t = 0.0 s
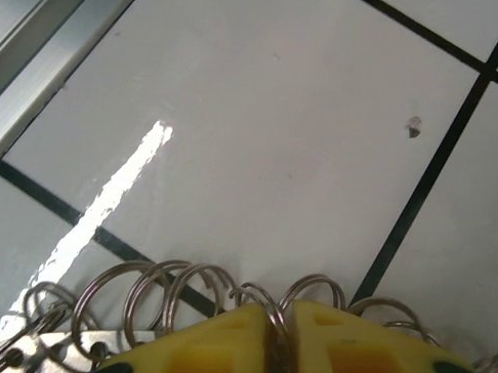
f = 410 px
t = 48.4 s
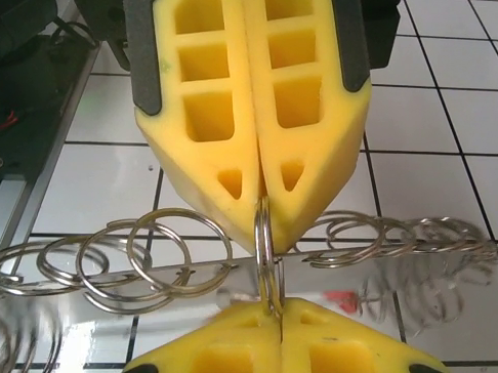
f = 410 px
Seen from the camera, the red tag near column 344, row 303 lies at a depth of 31.2cm.
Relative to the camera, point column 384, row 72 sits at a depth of 47.1cm.
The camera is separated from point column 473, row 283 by 32.4cm.
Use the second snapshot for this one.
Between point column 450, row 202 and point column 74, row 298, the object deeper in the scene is point column 450, row 202.
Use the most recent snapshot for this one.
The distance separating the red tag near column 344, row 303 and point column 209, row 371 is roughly 25.9cm.
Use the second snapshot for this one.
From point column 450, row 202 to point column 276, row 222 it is 34.0cm.
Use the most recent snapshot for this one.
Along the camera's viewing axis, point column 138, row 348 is 29.5cm out.
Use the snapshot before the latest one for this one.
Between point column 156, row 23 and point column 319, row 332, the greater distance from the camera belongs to point column 156, row 23.
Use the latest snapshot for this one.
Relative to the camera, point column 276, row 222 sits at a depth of 8.2cm.
